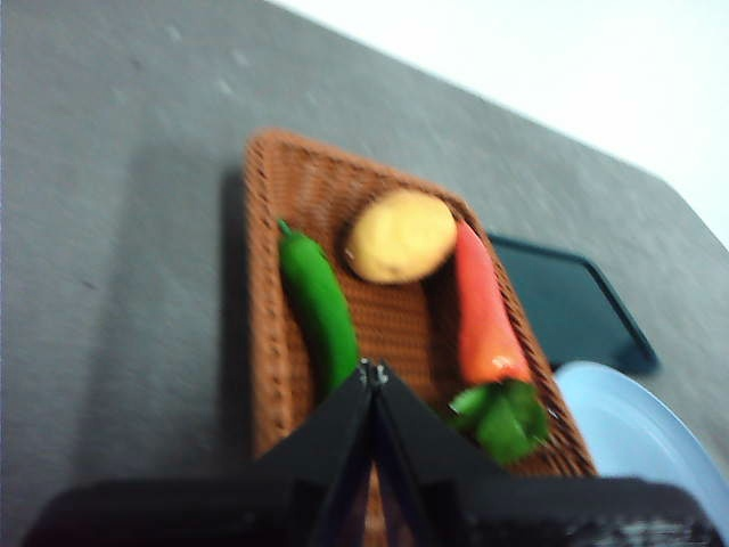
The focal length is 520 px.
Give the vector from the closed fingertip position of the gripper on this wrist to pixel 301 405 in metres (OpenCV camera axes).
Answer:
(-0.039, 0.045, 0.151)

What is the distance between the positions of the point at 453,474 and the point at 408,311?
11.80 inches

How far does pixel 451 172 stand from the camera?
0.60 metres

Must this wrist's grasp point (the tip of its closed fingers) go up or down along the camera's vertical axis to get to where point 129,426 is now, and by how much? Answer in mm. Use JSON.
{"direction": "down", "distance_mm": 43}

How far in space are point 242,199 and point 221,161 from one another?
0.04 meters

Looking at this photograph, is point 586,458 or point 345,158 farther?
point 345,158

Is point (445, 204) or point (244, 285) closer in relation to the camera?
point (244, 285)

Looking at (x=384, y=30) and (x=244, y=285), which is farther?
(x=384, y=30)

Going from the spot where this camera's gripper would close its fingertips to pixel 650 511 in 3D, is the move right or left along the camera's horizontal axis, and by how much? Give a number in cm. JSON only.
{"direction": "right", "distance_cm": 2.8}

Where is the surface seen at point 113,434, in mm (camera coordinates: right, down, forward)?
(-115, 71, 231)

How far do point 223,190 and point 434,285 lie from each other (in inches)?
6.81

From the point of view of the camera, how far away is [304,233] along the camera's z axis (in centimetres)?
38.1

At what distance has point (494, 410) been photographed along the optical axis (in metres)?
0.30

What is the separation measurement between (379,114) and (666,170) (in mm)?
776

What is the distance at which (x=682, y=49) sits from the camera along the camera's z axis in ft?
2.80

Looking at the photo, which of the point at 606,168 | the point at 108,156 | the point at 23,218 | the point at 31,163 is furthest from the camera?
the point at 606,168

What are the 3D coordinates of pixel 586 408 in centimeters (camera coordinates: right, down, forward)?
(17.4, 11.0, 42.5)

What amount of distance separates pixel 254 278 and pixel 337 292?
6.5 centimetres

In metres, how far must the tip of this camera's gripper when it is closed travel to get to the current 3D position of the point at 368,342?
0.20

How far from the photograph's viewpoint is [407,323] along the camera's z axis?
37.0cm

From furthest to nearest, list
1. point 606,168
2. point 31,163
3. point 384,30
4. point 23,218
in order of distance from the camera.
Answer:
point 606,168 → point 384,30 → point 31,163 → point 23,218

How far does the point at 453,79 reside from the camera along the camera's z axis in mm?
805

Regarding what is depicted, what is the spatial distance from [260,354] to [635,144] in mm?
1000

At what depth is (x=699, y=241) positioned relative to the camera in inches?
37.53

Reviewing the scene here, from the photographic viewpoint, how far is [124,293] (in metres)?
0.28

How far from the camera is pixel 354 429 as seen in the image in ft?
0.32

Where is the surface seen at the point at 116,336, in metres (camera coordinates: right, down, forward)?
(-0.129, 0.031, 0.261)
